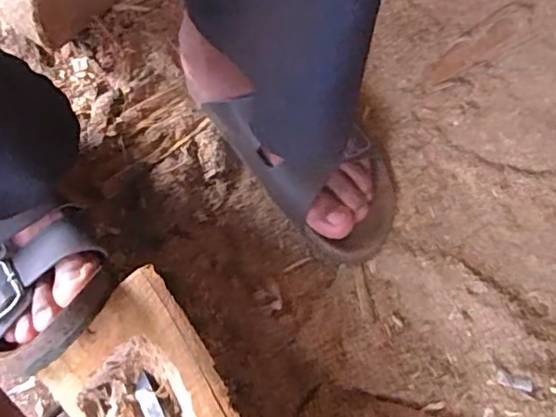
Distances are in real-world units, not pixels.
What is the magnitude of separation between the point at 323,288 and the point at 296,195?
0.253 ft

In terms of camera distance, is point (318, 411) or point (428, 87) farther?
point (428, 87)

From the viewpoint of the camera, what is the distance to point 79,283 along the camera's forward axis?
0.358 m

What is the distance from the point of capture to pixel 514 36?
1.864ft

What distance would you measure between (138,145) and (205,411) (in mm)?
253

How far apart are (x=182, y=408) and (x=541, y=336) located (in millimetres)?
265

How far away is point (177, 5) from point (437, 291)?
386mm

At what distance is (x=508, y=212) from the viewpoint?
503mm

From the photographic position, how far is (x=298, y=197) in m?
0.460

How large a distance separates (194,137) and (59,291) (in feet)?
0.691

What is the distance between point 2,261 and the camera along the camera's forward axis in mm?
379

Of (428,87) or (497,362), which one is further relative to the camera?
(428,87)

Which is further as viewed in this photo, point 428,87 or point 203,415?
point 428,87

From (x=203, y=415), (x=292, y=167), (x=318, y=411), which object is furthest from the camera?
(x=292, y=167)

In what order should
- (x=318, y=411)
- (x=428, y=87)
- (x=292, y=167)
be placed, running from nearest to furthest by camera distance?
(x=318, y=411) < (x=292, y=167) < (x=428, y=87)

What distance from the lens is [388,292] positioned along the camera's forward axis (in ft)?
1.545

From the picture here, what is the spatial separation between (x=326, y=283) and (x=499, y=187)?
0.580 feet

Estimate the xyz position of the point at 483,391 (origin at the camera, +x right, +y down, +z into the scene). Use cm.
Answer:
(14.1, 12.6, 42.6)

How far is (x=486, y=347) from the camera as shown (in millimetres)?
444

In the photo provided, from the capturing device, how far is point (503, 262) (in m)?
0.483

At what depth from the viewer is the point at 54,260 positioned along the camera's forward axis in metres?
0.375

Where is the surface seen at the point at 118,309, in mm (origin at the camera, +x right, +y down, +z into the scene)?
(-104, 64, 369)

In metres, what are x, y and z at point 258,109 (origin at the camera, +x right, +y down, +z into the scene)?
(-0.013, -0.062, 0.348)
